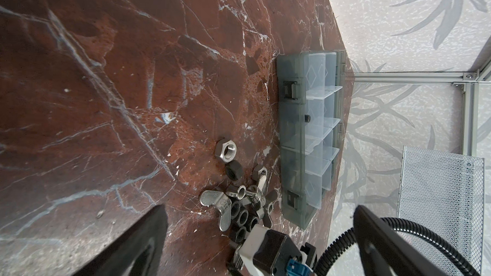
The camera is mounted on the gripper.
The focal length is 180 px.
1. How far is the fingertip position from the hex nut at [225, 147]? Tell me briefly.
Around 12.4 centimetres to the hex nut at [225, 147].
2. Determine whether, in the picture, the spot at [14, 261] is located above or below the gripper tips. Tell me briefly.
The spot at [14, 261] appears below the gripper tips in the picture.
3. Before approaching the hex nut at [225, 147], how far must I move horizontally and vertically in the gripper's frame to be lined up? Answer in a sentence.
Shift 3.9 centimetres to the left and 4.2 centimetres down.
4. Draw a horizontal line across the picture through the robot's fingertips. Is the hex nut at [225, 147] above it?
Yes.
